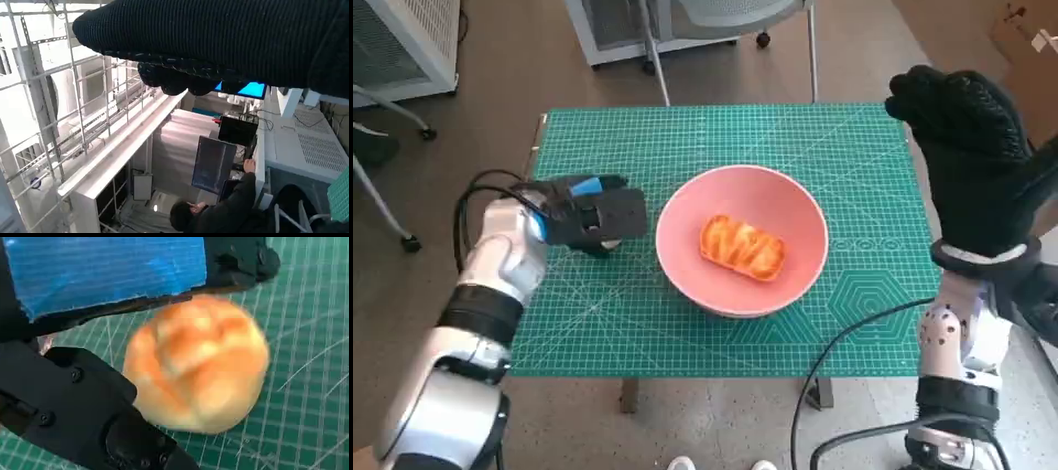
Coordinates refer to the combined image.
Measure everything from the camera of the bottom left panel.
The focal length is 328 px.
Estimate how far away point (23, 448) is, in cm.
19.5
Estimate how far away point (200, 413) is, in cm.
14.7
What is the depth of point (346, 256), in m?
0.220
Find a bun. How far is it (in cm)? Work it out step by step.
Position in the image: (195, 361)
Endpoints: (127, 348), (264, 378)
Apparent span = sqrt((264 - 127)^2 + (378 - 348)^2) = 140 px
Actual span: about 6.9 cm
Distance = focal length * actual span / apparent span = 328 * 6.9 / 140 = 16.2 cm
